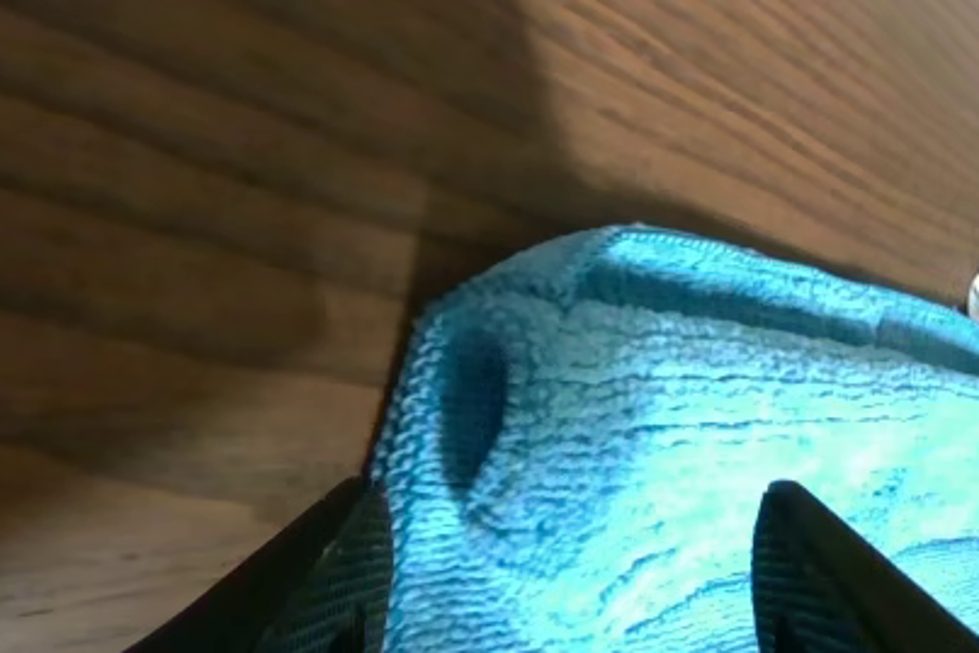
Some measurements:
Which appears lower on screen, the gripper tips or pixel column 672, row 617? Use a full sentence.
Pixel column 672, row 617 is lower in the shot.
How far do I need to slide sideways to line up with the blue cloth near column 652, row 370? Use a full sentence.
With respect to the gripper tips, the lateral displacement of the blue cloth near column 652, row 370 is 0.016 m to the right.
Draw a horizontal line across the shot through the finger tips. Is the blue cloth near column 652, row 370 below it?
Nope.
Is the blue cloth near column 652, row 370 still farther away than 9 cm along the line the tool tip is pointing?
nope
